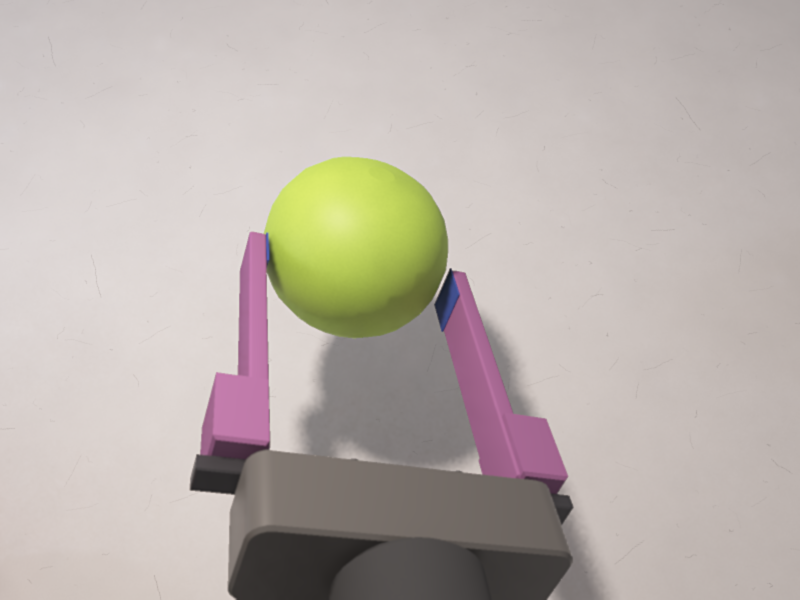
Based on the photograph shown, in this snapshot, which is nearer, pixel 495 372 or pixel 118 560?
pixel 495 372

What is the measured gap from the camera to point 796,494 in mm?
431

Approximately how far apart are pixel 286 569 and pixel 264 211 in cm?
32.2

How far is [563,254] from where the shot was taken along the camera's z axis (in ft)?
1.660

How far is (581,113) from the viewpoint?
565 mm

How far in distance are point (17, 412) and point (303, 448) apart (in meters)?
0.157

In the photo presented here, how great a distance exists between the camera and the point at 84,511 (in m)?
0.423

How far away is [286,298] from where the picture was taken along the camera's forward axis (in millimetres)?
347

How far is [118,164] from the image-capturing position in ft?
1.767

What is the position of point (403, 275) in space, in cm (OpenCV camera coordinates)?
(0.1, -1.0, 33.3)

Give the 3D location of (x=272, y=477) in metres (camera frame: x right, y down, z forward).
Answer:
(-0.035, 0.049, 0.232)

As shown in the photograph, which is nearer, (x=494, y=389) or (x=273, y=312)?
(x=494, y=389)

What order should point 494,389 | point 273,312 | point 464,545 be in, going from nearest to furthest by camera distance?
point 464,545 → point 494,389 → point 273,312

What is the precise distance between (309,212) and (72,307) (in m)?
0.221

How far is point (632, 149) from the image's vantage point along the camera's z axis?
1.801 feet

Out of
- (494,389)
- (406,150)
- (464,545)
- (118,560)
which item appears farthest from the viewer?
(406,150)

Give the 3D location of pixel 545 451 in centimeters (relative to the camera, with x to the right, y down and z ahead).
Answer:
(5.0, 5.2, 28.5)

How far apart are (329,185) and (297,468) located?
0.135 meters

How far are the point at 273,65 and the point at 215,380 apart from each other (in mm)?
376

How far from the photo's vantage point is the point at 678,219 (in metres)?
0.520

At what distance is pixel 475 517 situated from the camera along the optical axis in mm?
244

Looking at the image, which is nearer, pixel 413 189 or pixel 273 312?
pixel 413 189

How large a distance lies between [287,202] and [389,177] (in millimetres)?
43
